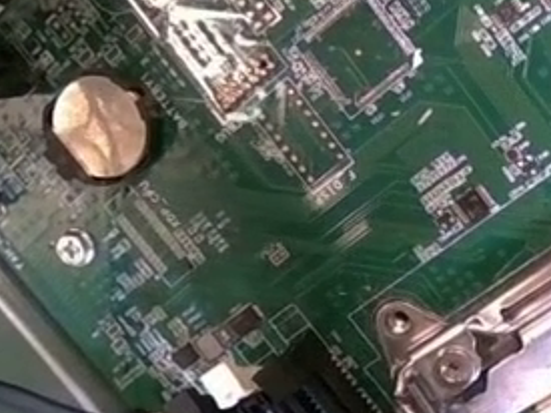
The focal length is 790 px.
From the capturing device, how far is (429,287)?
154 mm

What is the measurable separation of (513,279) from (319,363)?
42 millimetres

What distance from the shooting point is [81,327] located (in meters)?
0.18

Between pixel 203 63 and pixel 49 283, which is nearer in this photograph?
pixel 203 63

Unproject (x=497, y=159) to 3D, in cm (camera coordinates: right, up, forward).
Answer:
(4.2, 0.9, 14.5)

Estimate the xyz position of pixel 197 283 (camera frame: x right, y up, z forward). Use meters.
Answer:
(-0.016, -0.016, 0.169)

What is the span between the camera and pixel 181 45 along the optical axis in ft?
0.52

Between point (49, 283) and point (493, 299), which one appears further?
point (49, 283)

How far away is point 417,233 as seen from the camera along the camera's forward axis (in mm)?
153

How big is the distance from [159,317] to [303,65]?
0.206 ft

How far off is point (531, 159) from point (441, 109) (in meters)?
0.02

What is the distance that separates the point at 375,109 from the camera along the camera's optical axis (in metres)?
0.15

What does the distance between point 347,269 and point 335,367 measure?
0.02 metres

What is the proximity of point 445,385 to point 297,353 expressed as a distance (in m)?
0.03

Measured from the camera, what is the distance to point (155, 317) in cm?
17.4

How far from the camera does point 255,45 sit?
155 mm

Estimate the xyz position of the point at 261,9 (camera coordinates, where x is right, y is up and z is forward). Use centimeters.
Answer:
(-0.2, 3.7, 15.3)

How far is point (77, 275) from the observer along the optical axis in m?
0.18

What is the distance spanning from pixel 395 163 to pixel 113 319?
2.84 inches

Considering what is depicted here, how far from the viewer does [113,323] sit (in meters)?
0.18

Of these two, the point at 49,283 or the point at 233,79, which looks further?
the point at 49,283
